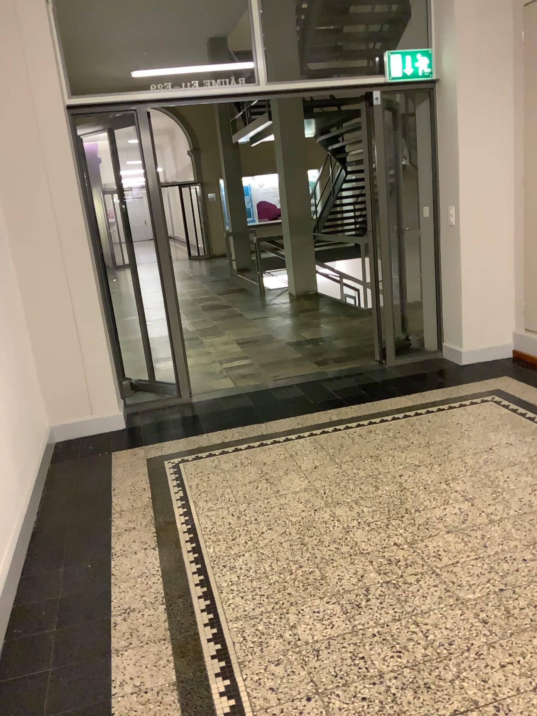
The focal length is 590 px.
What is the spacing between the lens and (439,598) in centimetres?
208

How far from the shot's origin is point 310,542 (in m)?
2.52

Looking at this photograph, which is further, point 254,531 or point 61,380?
point 61,380

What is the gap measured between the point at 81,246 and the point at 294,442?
1.85 metres

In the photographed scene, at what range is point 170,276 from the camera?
14.3 ft

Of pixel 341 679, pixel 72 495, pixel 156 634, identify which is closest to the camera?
pixel 341 679

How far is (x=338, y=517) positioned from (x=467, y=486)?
646mm

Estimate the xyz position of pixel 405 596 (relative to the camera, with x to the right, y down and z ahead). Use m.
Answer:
(0.49, 0.88, 2.12)

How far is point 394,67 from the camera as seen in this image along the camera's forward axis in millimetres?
4461

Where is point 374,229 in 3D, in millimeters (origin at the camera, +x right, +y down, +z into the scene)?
(858, -963, 4734)

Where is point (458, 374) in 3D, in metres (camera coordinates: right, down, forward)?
(1.43, 0.18, 4.42)

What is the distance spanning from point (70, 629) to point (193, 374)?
298cm

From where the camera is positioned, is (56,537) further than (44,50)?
No

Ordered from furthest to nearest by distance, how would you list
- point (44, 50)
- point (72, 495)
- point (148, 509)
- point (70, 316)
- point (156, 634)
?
point (70, 316), point (44, 50), point (72, 495), point (148, 509), point (156, 634)

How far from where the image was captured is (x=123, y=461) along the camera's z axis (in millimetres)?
3553

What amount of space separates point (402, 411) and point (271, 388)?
3.60ft

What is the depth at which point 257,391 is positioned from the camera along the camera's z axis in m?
4.52

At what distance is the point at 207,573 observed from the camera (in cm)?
238

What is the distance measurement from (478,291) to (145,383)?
2759mm

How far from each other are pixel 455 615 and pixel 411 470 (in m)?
1.10

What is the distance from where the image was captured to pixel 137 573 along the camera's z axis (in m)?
2.42

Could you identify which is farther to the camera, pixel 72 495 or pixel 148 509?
pixel 72 495

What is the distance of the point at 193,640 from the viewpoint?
2.02 m
